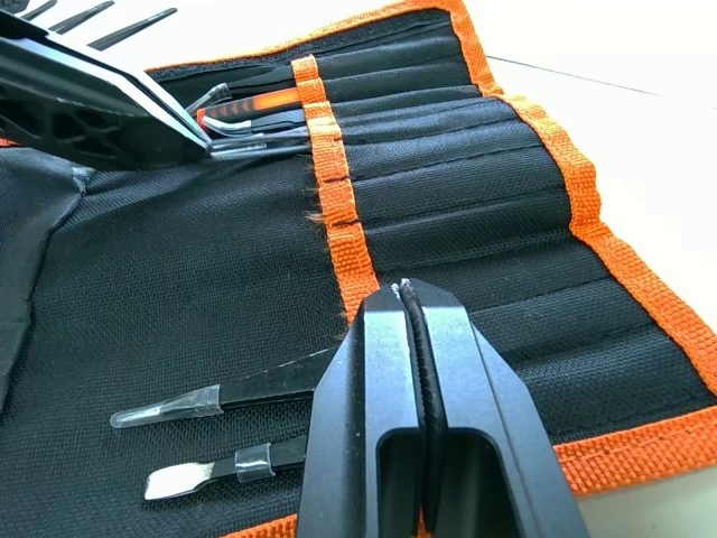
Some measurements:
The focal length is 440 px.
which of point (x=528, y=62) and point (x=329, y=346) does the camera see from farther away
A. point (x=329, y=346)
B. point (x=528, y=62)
B. point (x=528, y=62)
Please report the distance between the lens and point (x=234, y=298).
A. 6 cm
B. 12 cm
B. 12 cm
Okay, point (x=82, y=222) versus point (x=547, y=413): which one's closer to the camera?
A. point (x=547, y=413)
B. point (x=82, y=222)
A. point (x=547, y=413)
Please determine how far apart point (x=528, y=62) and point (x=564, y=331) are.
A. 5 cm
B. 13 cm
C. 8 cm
B. 13 cm
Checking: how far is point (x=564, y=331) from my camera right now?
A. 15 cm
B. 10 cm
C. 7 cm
B. 10 cm
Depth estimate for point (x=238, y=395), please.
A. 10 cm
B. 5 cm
A. 10 cm
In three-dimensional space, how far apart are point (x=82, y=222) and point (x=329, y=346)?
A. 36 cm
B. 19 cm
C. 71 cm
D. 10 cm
D. 10 cm
